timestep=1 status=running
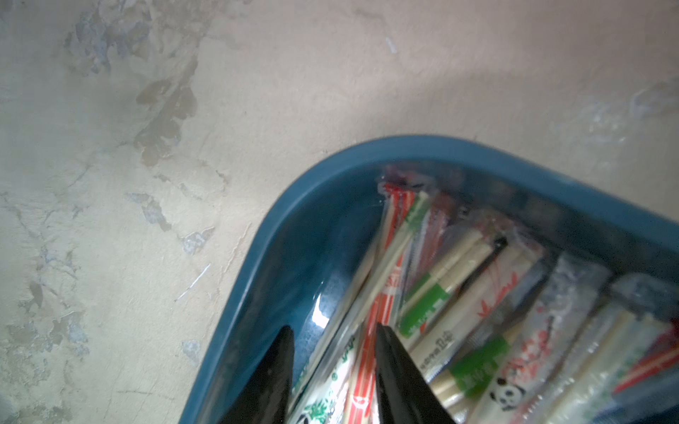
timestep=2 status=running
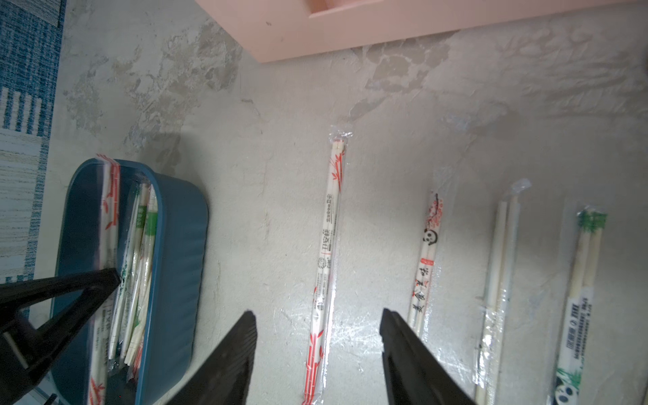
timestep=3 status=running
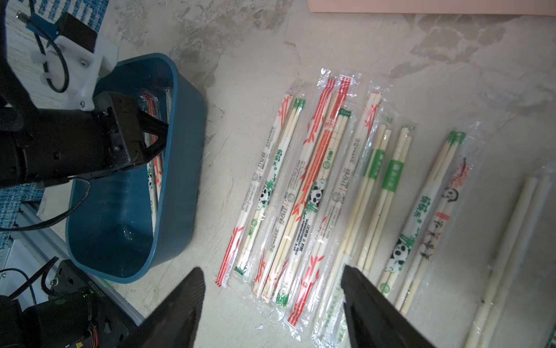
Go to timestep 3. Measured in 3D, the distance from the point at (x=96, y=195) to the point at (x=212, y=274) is 0.200 meters.
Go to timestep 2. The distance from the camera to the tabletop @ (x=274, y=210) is 0.237 meters.
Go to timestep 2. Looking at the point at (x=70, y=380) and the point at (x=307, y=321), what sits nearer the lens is the point at (x=307, y=321).
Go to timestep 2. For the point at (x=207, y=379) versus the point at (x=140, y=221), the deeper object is the point at (x=140, y=221).
